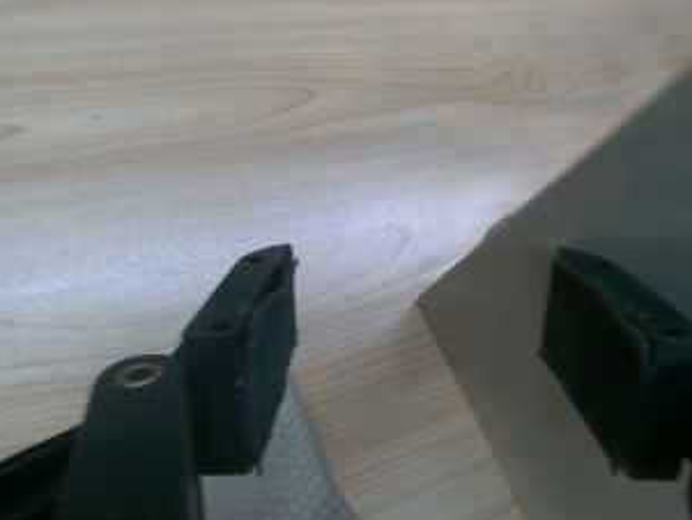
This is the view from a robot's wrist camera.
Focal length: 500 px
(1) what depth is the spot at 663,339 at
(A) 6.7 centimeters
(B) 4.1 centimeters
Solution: A
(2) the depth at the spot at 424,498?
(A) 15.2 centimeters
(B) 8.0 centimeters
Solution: A
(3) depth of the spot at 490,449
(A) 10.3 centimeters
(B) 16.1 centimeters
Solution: B
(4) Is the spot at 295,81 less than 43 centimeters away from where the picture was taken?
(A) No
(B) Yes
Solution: B
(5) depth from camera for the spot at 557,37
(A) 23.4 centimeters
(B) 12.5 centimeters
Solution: A
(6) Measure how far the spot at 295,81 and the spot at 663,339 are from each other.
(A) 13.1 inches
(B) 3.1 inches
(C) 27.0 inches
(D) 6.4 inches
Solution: D
